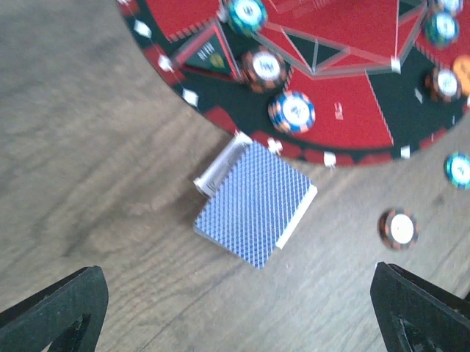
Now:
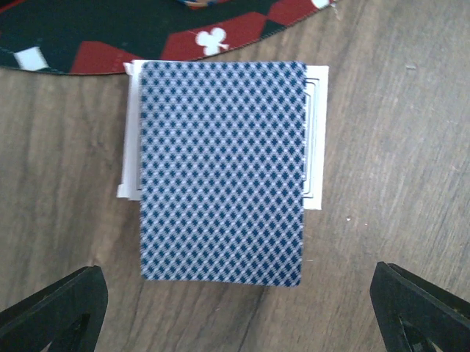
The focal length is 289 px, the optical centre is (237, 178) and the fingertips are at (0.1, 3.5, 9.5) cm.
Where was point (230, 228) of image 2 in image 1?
[245, 231]
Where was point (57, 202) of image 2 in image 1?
[152, 165]
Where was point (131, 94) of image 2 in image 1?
[230, 146]
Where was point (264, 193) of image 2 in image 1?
[268, 225]
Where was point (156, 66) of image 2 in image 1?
[253, 143]
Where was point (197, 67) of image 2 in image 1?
[268, 155]
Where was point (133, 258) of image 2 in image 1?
[171, 218]
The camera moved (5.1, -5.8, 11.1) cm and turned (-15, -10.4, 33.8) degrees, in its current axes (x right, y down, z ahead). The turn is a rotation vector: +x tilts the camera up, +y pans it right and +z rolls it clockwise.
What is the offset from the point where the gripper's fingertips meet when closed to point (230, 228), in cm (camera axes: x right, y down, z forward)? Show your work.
Same point in image 1: (245, 231)
Lens distortion: small
With the camera's turn undone = (245, 231) rotated by (15, 10.4, -33.8) degrees = (302, 130)
Disparity in y = 130 - 228 = -98 px
Pixels from centre = 130 - 178 = -48 px
Depth = (focal length * move down - pixels from centre * move ahead) / disparity = (289 * (-5.8) - (-48) * 11.1) / (-98) = (-1676.2 - (-532.8)) / (-98) = -1143.4 / (-98) = 11.7 cm
Right of the camera = (x - centre x) * depth / focal length = (230 - 237) * 11.7 / 289 = -0.3 cm
Down from the camera = (y - centre y) * depth / focal length = (228 - 178) * 11.7 / 289 = 2.0 cm
Offset = (right, down, depth) - fingertips = (-0.3, 2.0, 11.7) - (0.1, 3.5, 9.5) = (-0.4, -1.5, 2.2) cm
Would closing now pinch that exact spot? no
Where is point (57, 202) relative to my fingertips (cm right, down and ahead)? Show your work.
Same point in image 1: (152, 165)
Lens distortion: small
With the camera's turn undone = (152, 165) rotated by (15, 10.4, -33.8) degrees = (188, 128)
Disparity in x = 188 - 57 = 131 px
Pixels from centre = 188 - 237 = -49 px
Depth = (focal length * move right - pixels from centre * move ahead) / disparity = (289 * 5.1 - (-49) * 11.1) / 131 = (1473.9 - (-543.9)) / 131 = 2017.8 / 131 = 15.4 cm
Right of the camera: about -9.8 cm
Down from the camera: about 1.3 cm
Offset = (right, down, depth) - fingertips = (-9.8, 1.3, 15.4) - (0.1, 3.5, 9.5) = (-9.9, -2.2, 5.9) cm
Would closing now pinch that exact spot? no
